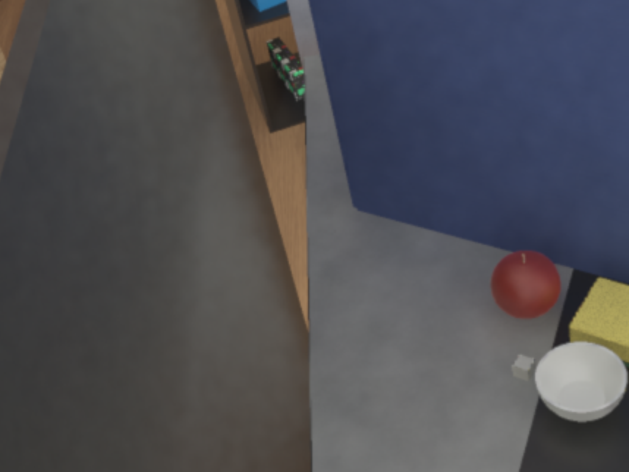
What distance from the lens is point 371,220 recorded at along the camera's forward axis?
1343 mm

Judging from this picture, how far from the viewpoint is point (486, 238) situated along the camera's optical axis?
127.1 cm

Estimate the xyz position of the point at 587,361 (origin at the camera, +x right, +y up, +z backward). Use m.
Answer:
(0.263, -0.121, -1.114)

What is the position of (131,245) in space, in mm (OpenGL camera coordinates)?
(-153, -8, -970)

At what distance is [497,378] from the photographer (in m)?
1.142

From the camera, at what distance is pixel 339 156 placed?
1.439 meters

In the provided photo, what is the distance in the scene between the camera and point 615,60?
3.340ft

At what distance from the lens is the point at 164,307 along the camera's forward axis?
1.052m

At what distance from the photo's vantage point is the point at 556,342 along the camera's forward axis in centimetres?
116.2

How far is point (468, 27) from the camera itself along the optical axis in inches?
42.56

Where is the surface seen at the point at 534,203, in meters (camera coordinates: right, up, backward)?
(0.227, 0.034, -1.194)

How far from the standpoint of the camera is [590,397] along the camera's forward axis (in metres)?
1.100
